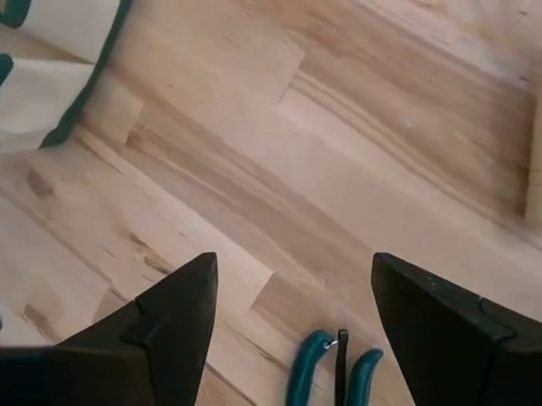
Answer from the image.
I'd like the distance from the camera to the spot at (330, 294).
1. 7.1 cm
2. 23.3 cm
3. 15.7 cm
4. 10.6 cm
2
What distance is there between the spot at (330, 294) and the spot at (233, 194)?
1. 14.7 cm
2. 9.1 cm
2
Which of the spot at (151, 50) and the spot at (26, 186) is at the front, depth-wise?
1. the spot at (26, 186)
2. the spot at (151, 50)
2
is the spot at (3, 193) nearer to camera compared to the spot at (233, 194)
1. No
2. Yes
1
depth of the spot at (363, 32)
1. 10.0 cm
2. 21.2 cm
2
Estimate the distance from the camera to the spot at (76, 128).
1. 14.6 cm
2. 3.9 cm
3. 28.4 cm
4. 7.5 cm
3
